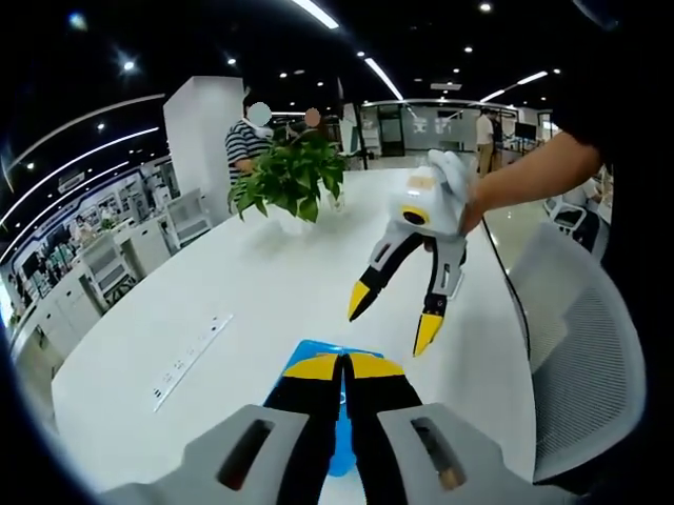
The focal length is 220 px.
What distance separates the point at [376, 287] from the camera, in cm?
25.5 centimeters
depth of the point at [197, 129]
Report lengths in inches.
90.9 inches
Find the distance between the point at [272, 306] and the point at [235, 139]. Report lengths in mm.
1272 millimeters
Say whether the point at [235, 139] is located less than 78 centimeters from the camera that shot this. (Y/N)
N
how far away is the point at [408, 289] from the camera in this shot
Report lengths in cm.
44.0 centimeters
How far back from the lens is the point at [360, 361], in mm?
99 millimeters
